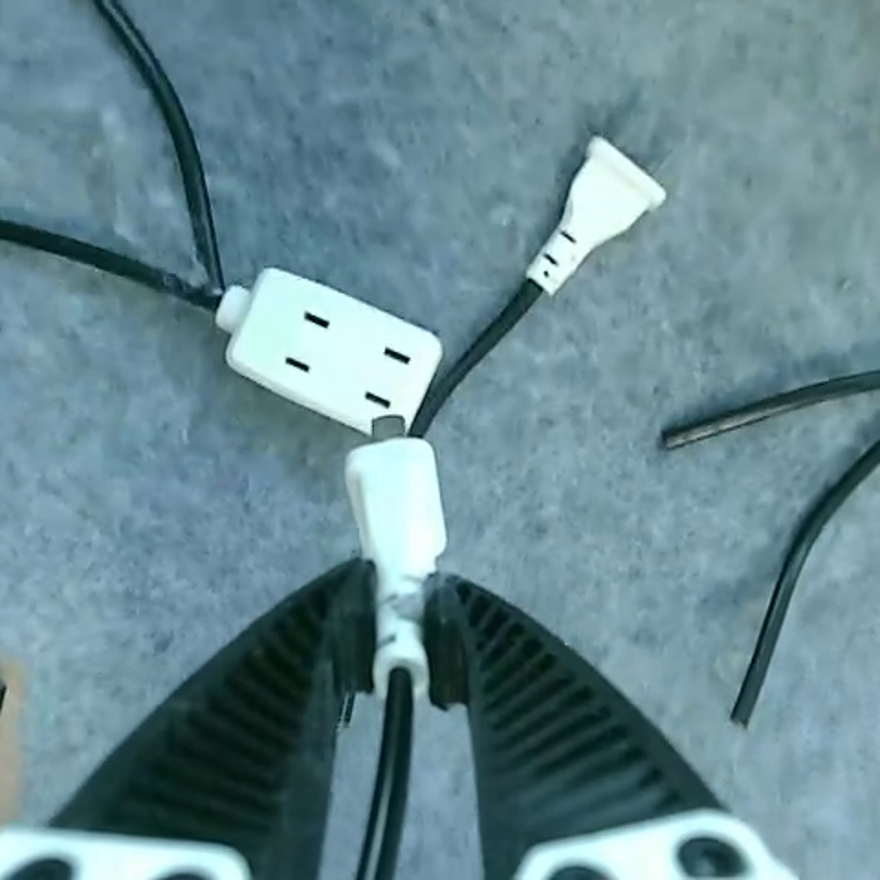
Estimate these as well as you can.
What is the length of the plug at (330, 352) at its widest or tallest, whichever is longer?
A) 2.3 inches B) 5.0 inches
A
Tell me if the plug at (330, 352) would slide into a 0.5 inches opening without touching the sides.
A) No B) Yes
A
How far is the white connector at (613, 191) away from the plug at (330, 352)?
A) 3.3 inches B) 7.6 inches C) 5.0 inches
A
